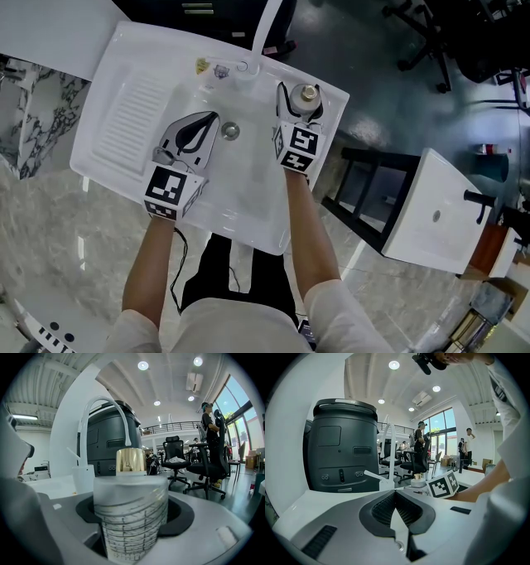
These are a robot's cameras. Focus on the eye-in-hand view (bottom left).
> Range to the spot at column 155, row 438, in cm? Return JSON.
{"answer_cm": 482.0}
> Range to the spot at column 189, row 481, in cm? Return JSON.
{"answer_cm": 103.2}
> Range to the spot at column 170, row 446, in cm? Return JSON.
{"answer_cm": 138.0}
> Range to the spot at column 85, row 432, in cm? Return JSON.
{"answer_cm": 11.3}
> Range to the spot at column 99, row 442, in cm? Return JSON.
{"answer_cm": 40.8}
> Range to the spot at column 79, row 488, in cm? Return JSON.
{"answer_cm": 10.6}
